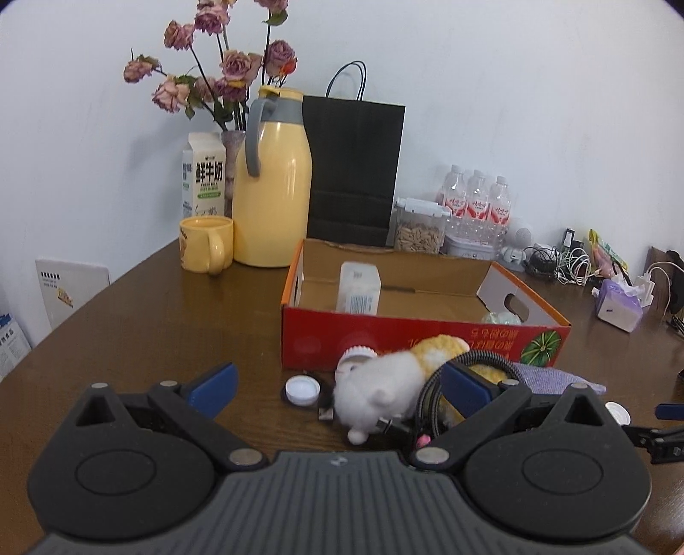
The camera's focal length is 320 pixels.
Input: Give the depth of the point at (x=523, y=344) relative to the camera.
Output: 304 millimetres
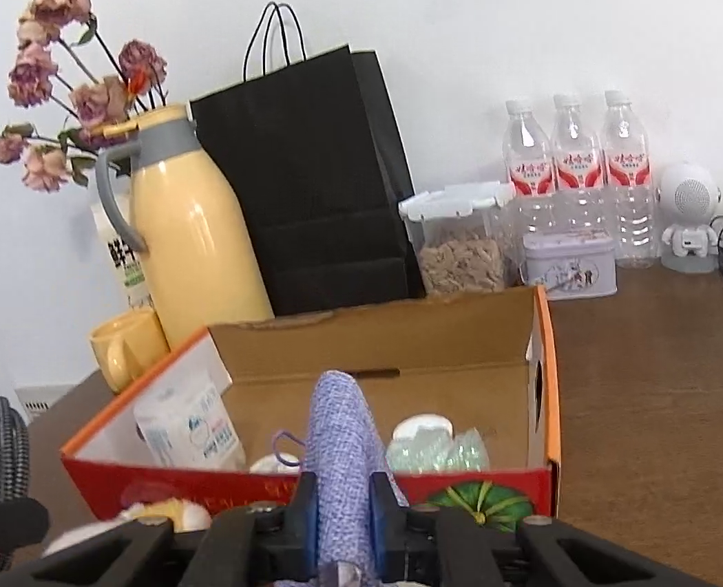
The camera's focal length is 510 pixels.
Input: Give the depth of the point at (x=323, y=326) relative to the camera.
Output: 475 millimetres
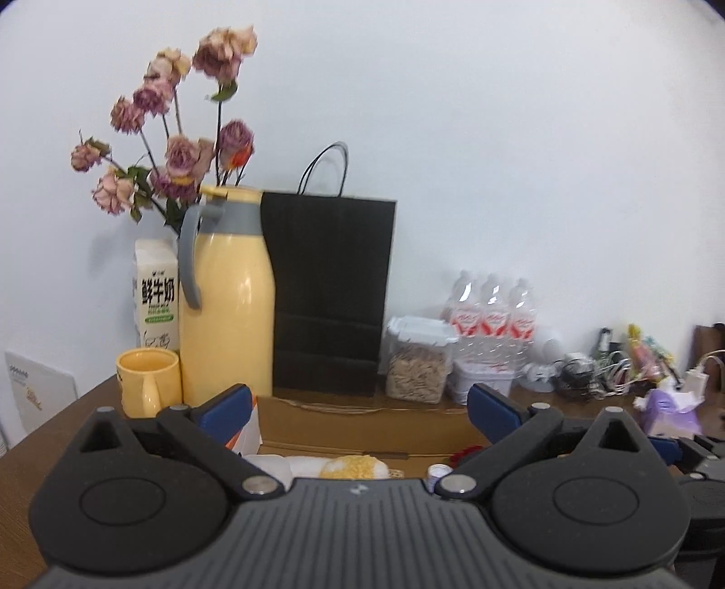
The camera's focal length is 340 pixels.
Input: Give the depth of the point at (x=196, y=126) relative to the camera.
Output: 591 millimetres
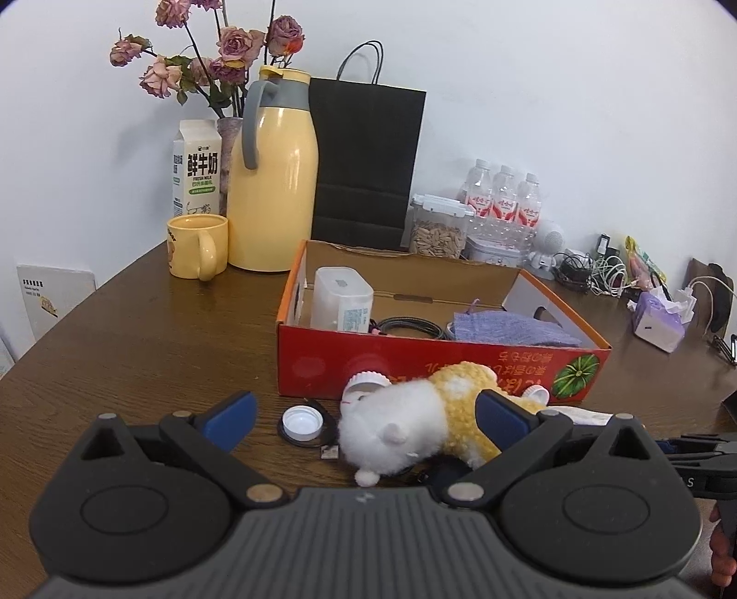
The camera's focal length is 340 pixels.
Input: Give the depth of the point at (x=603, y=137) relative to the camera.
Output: 648 millimetres
